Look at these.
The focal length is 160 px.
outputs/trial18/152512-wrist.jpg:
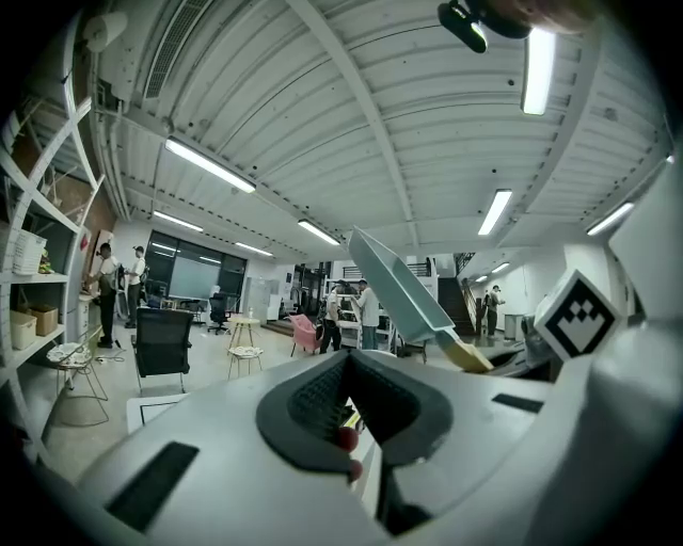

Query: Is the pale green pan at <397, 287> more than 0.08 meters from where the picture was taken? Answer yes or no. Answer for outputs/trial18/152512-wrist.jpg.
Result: yes
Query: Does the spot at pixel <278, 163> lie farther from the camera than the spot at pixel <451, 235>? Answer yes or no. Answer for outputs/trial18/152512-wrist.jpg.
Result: no
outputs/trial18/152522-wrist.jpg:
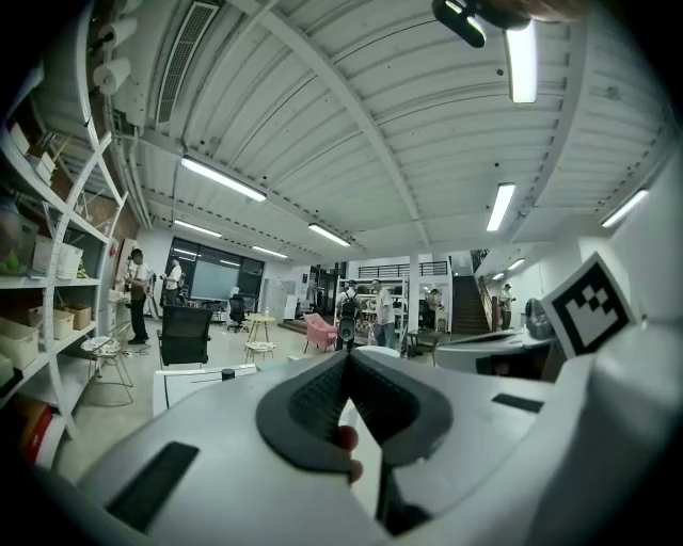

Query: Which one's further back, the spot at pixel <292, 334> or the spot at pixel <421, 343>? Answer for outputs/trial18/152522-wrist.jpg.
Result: the spot at pixel <292, 334>
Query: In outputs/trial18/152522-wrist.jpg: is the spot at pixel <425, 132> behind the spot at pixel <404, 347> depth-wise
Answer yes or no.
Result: no
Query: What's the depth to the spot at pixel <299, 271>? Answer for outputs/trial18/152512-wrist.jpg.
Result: around 5.0 meters
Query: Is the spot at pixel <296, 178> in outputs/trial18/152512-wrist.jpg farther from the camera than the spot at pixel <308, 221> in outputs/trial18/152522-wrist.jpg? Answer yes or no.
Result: no
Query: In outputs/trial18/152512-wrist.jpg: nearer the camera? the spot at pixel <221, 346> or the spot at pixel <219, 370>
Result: the spot at pixel <219, 370>
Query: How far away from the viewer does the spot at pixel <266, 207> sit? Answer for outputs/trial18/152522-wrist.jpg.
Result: around 3.0 meters
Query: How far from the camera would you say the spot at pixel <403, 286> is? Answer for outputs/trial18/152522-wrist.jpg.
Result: around 3.6 meters
